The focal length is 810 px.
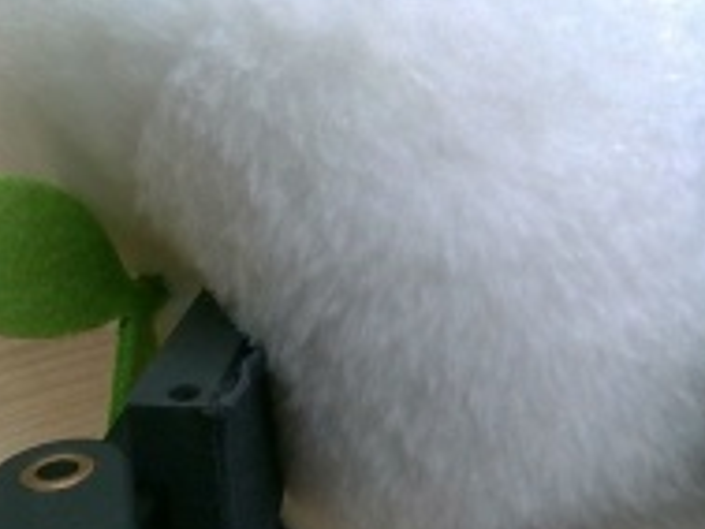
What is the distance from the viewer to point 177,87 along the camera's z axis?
86 mm

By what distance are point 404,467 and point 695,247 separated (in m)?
0.038

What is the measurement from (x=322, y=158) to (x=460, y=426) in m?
0.030

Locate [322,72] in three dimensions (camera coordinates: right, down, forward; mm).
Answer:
(-3, -19, 81)

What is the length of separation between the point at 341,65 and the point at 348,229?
0.016m

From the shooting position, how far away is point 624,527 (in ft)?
0.269

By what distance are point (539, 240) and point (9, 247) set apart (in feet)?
0.206

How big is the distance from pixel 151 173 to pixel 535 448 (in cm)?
5.0

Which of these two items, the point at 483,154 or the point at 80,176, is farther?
the point at 80,176

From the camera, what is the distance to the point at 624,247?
0.078 meters

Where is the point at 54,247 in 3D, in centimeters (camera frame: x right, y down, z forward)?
(-3.6, -0.2, 10.2)

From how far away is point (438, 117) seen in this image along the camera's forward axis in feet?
0.258

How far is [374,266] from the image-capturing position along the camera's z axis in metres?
0.079

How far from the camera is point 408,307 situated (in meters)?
0.079

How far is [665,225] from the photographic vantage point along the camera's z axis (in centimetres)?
7.9

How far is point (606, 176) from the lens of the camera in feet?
0.258

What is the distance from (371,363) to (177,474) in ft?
0.070

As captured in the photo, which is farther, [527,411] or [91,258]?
[91,258]

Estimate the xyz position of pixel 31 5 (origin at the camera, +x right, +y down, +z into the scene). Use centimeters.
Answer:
(-3.5, -2.8, 9.3)

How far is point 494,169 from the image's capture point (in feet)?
0.255

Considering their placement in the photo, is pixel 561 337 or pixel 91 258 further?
pixel 91 258
